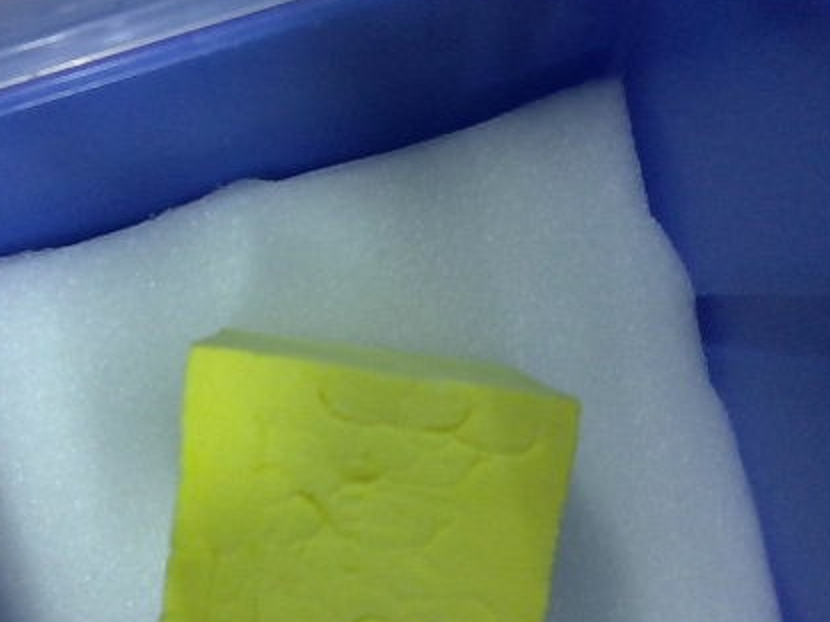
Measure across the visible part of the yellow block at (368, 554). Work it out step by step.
Real span ≈ 5.8 cm
Opposite edges: (172, 531), (551, 577)
Apparent span = √((551 − 172)² + (577 − 531)²) = 382 px
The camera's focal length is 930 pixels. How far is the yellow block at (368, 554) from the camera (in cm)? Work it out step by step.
Depth = focal length × real span ÷ apparent span = 930 × 5.8 ÷ 382 = 14.1 cm
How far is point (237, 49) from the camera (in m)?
0.164
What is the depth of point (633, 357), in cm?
19.8
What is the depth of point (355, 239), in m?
0.201
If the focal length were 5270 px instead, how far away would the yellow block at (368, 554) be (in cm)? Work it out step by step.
Depth = focal length × real span ÷ apparent span = 5270 × 5.8 ÷ 382 = 80.0 cm
